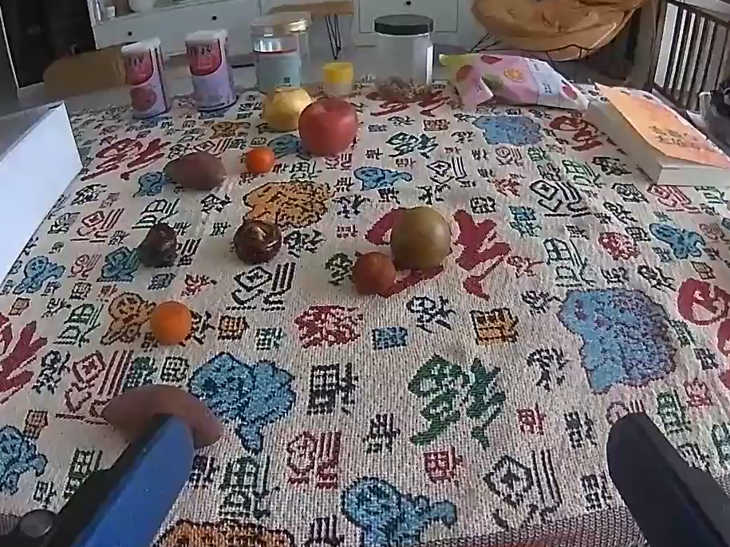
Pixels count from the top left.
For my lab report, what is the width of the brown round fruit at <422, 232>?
Roughly 4.7 cm
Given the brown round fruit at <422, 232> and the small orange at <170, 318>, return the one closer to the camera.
The small orange
